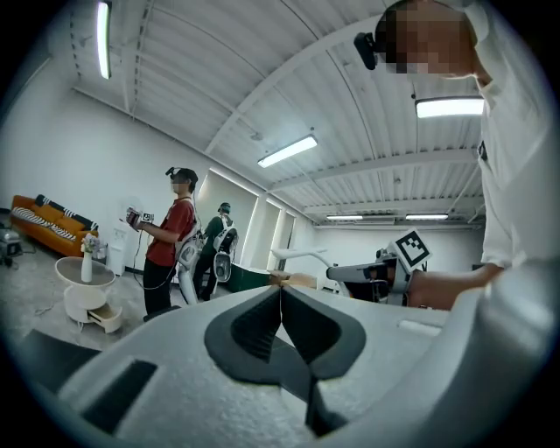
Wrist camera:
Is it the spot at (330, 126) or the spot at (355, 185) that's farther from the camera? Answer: spot at (355, 185)
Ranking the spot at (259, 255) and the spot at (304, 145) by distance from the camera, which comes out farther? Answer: spot at (259, 255)
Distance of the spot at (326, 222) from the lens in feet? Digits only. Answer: 16.1
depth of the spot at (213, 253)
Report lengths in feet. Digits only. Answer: 6.4
